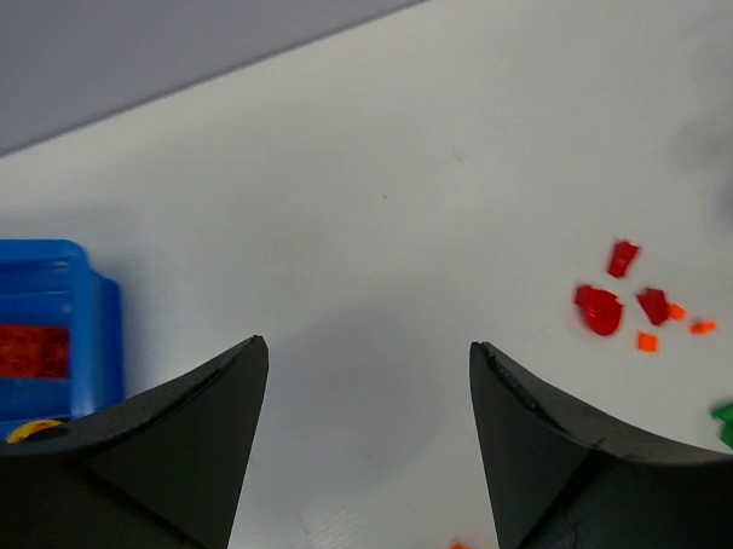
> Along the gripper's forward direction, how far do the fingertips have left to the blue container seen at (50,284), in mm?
101 mm.
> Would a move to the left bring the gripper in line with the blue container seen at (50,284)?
Yes.
